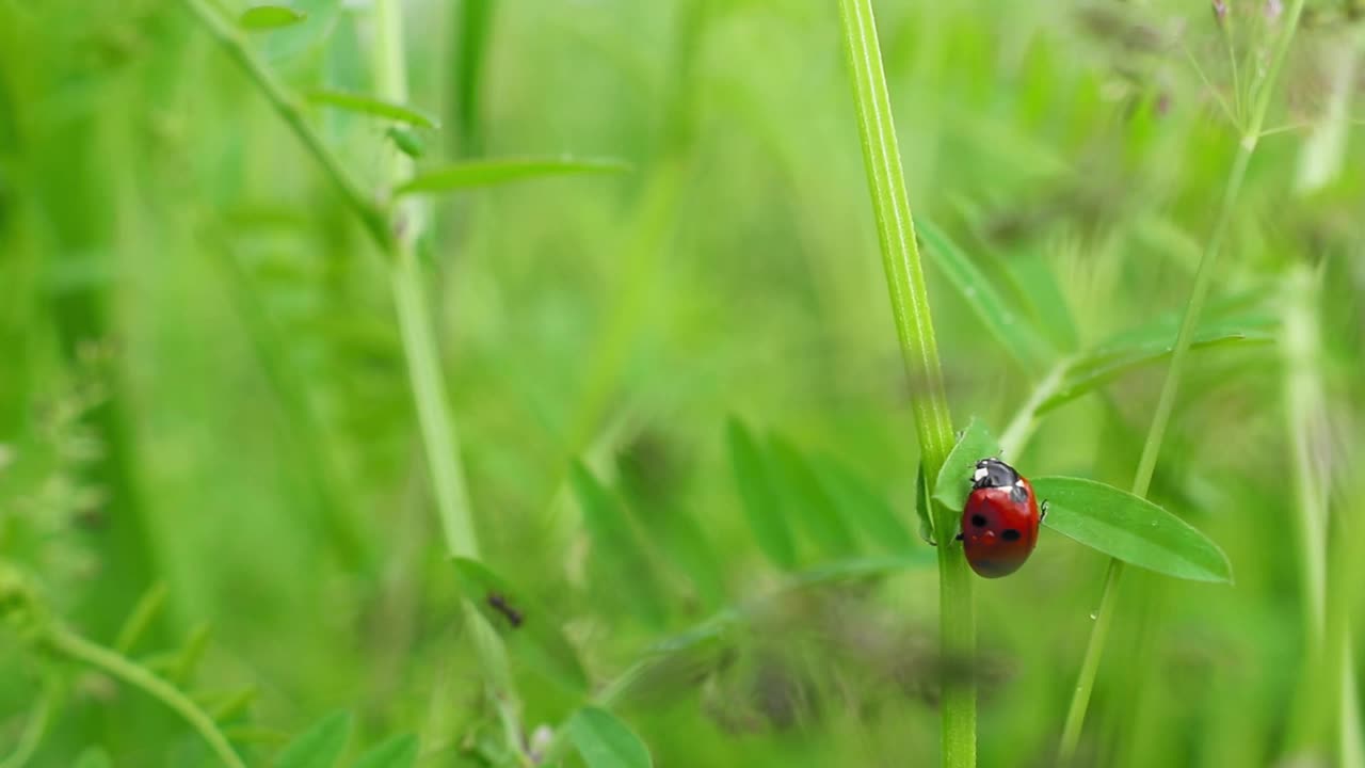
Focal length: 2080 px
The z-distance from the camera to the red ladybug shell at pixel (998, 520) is 12cm.
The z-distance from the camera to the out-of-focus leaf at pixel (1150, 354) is 13cm.
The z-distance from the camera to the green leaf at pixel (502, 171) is 14cm.
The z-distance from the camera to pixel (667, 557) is 16cm.
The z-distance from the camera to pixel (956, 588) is 12cm.
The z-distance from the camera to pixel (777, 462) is 16cm.
